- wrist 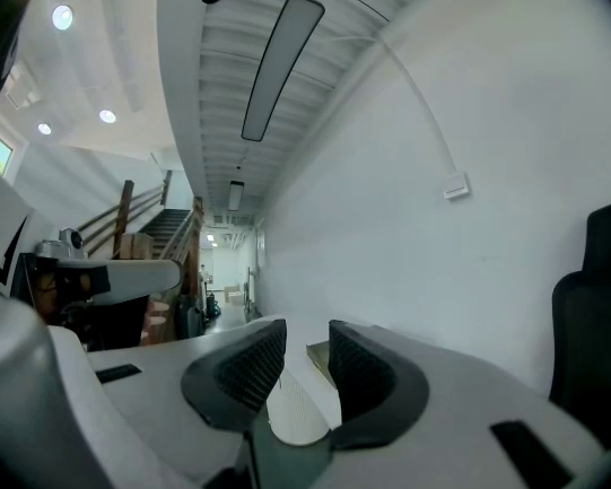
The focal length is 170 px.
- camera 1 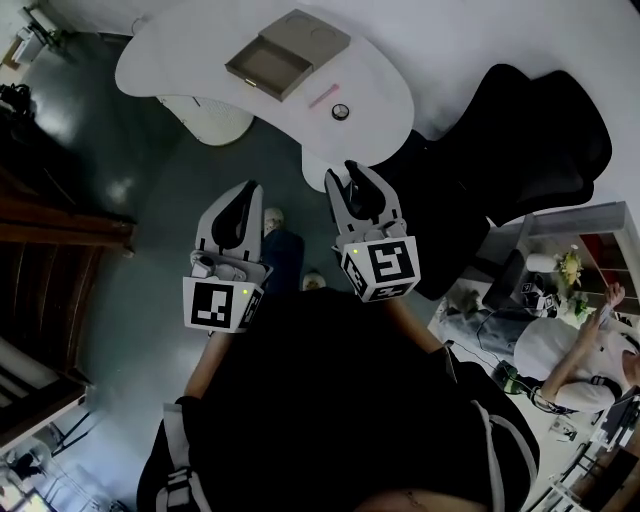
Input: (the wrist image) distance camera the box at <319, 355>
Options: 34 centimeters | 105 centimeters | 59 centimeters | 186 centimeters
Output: 59 centimeters
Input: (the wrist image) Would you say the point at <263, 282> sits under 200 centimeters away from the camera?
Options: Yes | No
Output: No
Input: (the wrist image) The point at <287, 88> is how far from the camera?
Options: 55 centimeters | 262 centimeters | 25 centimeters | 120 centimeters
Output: 120 centimeters
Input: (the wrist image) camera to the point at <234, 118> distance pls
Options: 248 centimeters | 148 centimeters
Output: 148 centimeters
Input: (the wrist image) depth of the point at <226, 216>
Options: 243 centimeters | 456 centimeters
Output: 456 centimeters
